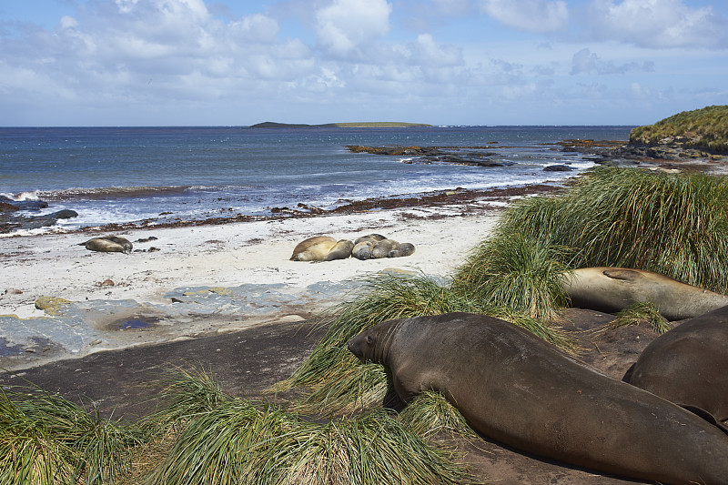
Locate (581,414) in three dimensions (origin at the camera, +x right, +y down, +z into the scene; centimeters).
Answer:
(134, 106, 375)

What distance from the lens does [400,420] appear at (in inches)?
178

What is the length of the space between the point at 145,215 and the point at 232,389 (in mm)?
18681

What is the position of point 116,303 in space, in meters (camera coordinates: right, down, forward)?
(-4.15, 1.02, 10.19)

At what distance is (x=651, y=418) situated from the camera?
3537 mm

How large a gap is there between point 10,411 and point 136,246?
501 inches

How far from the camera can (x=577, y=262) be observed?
26.4 feet

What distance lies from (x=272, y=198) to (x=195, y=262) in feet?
46.8

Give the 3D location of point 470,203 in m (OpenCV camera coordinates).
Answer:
(4.28, -1.58, 24.55)

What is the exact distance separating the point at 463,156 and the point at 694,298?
5090 cm

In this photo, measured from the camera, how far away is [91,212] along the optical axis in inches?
944

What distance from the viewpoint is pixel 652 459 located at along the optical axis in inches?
134

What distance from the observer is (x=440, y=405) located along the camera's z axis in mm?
4535

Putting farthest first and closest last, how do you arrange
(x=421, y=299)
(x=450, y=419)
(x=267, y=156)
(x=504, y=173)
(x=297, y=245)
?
(x=267, y=156), (x=504, y=173), (x=297, y=245), (x=421, y=299), (x=450, y=419)

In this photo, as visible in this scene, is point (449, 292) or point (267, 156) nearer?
point (449, 292)

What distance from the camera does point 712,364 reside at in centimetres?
444

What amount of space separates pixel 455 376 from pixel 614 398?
3.88 ft

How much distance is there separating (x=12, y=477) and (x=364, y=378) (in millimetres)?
2780

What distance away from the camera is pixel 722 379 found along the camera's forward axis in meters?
4.35

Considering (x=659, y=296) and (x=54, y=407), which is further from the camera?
(x=659, y=296)

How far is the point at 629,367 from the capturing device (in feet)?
17.7

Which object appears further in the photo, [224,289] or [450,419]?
[224,289]

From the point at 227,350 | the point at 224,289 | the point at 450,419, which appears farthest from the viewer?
the point at 224,289
